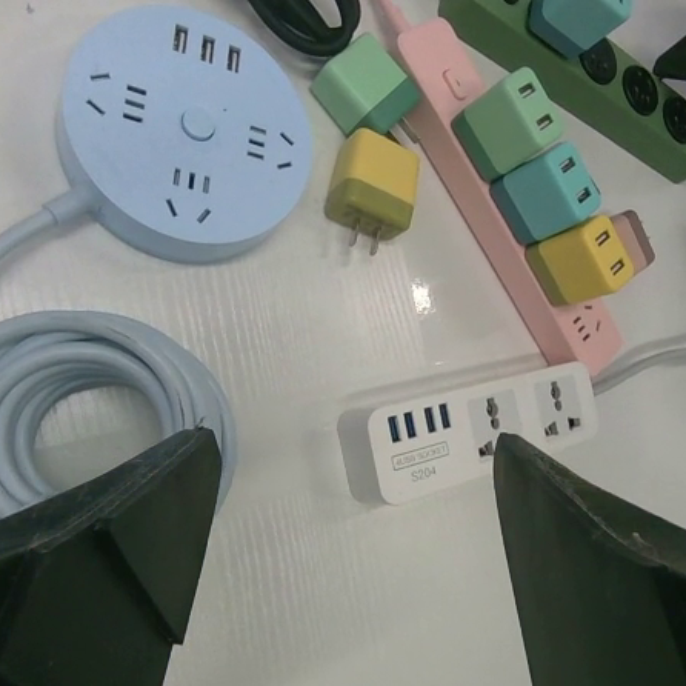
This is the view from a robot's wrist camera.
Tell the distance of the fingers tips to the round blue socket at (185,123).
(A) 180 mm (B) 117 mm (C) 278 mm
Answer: A
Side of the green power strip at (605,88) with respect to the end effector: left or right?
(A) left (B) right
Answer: B
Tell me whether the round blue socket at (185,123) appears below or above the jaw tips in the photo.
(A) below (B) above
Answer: B
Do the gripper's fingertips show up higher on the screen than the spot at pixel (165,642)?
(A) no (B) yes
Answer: B
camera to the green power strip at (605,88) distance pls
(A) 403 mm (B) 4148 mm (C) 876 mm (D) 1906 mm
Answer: A
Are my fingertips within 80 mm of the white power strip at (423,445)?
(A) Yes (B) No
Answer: B
